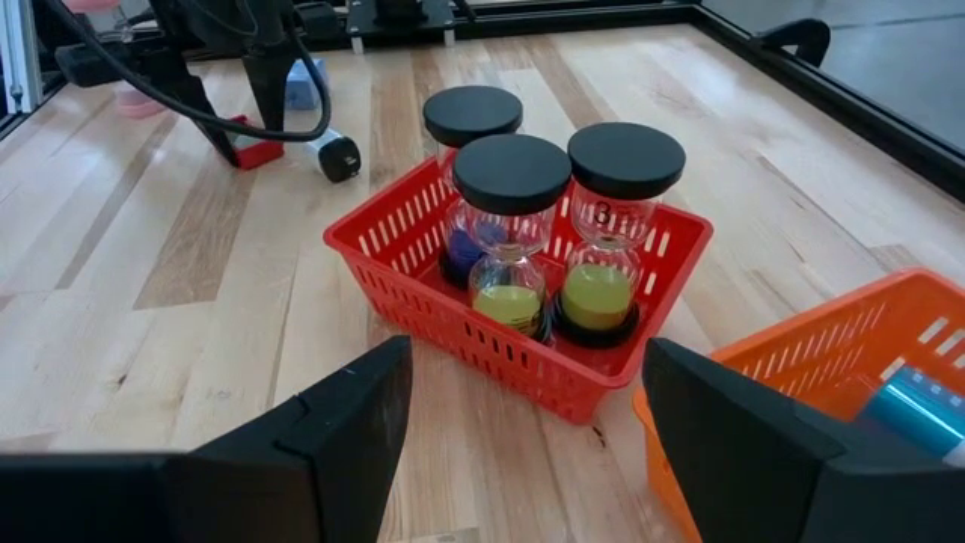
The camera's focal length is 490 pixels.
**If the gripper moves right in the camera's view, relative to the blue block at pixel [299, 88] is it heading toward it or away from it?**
Away from it

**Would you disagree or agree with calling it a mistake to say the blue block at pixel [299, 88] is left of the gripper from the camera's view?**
Disagree

